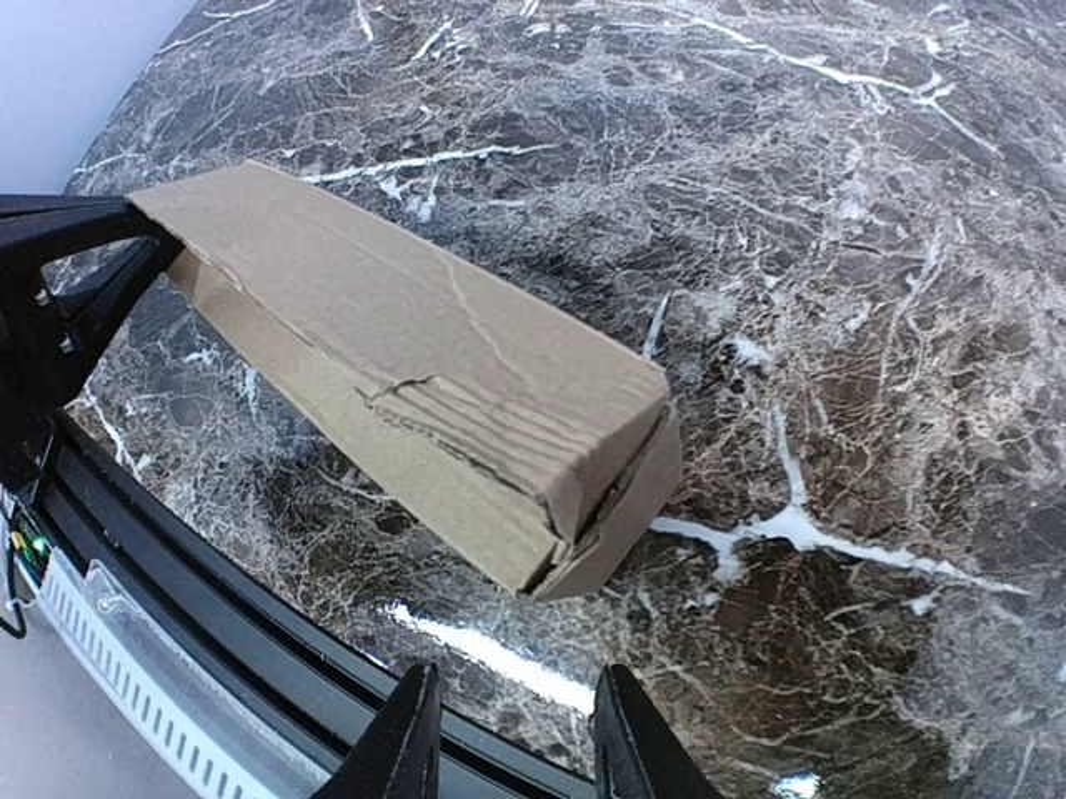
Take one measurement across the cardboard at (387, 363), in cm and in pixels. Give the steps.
Physical size ~ 5.7 cm
Edges: (331, 439), (464, 262)
Size in pixels = sqrt((464 - 331)**2 + (439 - 262)**2) = 221 px
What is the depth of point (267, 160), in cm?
31.9
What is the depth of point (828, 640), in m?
0.164
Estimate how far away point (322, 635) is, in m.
0.219
